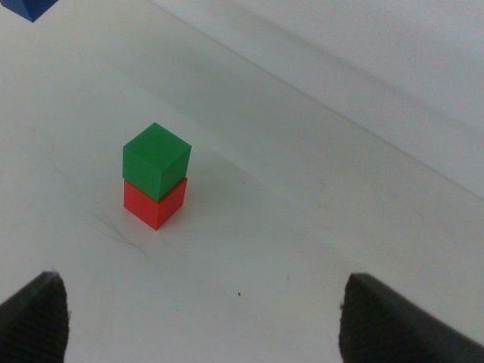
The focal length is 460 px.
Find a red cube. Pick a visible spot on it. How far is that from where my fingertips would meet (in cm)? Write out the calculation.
Where the fingertips would meet: pixel (208, 302), depth ≈ 11.9 cm
Red cube: pixel (152, 211), depth ≈ 51.1 cm
Forward = object depth − fingertip depth = 51.1 − 11.9 = 39.2 cm
Right of the fingertips ≈ -4.0 cm
Down from the fingertips ≈ 0.3 cm
Distance = √(forward² + right² + down²) = √(39.2² + (-4.0)² + 0.3²) = 39.4 cm
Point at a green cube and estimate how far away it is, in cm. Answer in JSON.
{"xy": [156, 152], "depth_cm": 45.8}
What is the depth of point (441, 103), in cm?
59.2
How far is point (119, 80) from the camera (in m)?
0.688
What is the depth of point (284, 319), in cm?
48.7
